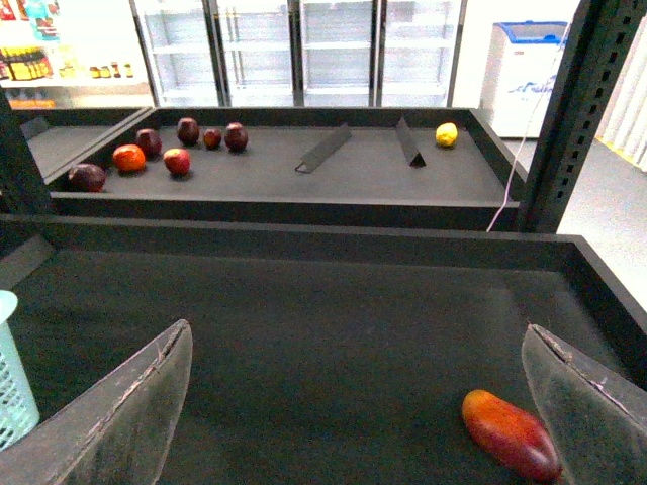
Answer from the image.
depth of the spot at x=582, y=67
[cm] Roughly 62.9cm.
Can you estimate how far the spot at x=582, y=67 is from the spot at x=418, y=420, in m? Roughly 0.594m.
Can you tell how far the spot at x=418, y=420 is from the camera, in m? Roughly 0.514m.
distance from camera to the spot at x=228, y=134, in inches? Roughly 50.8in.
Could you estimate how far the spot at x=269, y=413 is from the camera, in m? Roughly 0.530m.
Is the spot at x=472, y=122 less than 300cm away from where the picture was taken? Yes.
